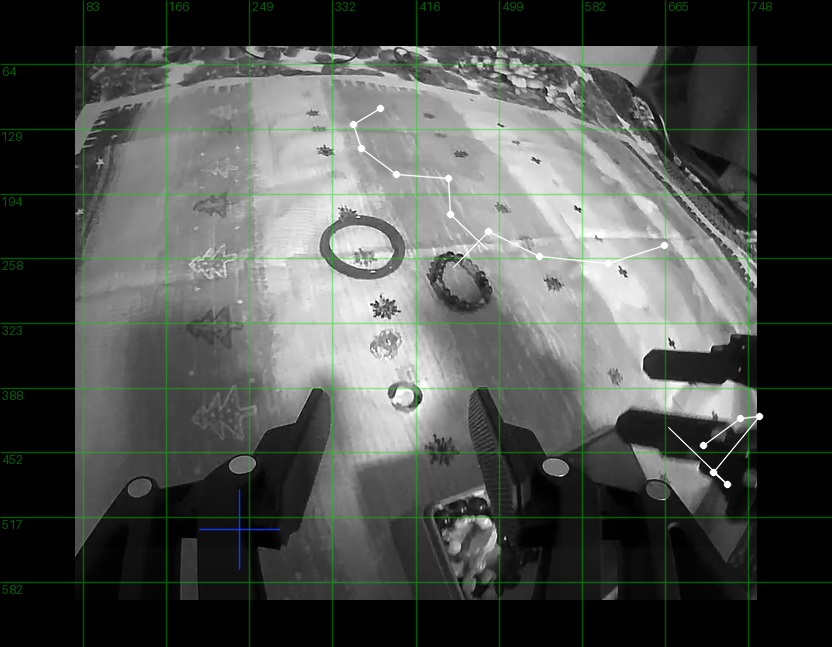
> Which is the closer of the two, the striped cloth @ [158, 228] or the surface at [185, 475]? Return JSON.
{"result": "surface at [185, 475]"}
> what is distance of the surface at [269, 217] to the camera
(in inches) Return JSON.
{"result_in": 12.0}
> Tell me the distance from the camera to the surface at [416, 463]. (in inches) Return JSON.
{"result_in": 8.7}
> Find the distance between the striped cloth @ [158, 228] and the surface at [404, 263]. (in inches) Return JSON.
{"result_in": 9.3}
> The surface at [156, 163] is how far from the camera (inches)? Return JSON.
{"result_in": 12.0}
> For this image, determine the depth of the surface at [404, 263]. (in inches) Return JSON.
{"result_in": 12.6}
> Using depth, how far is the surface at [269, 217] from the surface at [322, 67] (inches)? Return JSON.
{"result_in": 17.7}
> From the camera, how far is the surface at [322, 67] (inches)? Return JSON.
{"result_in": 21.2}
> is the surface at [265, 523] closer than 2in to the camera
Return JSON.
{"result": false}
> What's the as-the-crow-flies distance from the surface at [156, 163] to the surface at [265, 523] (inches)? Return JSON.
{"result_in": 16.6}
